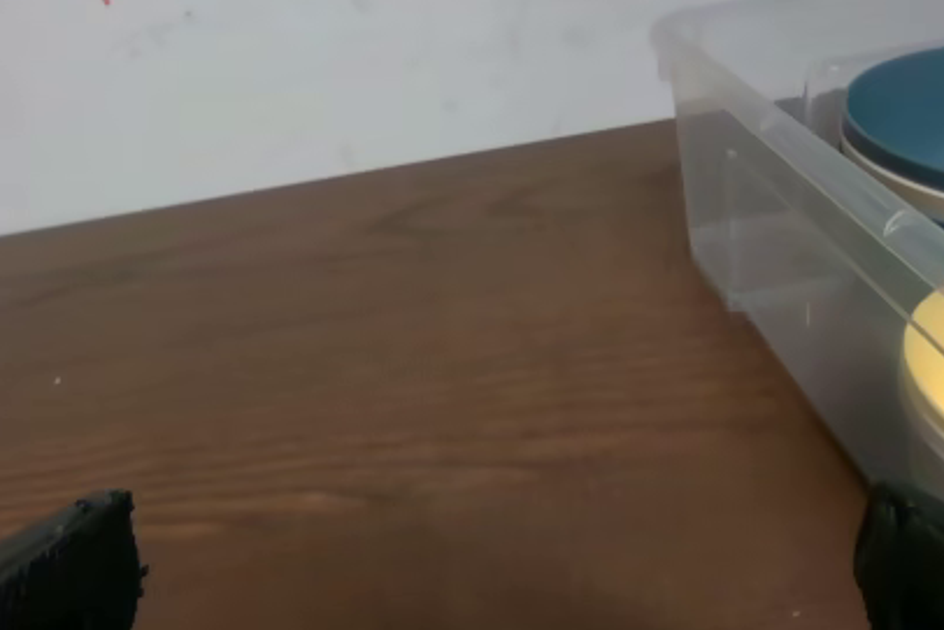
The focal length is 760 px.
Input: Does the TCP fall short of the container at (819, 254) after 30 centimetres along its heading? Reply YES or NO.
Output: NO
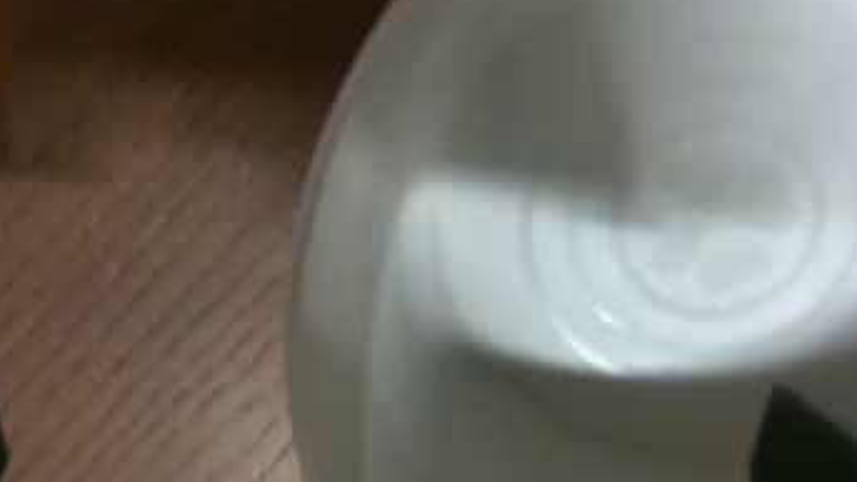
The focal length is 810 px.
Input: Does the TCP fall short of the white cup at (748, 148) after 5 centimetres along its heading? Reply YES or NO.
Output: NO
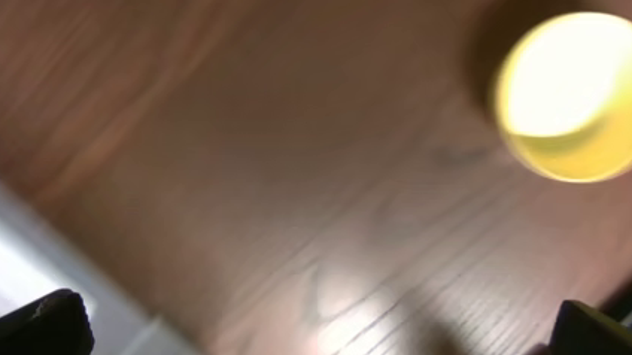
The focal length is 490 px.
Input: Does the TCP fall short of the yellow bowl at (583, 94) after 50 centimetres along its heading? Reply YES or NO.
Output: NO
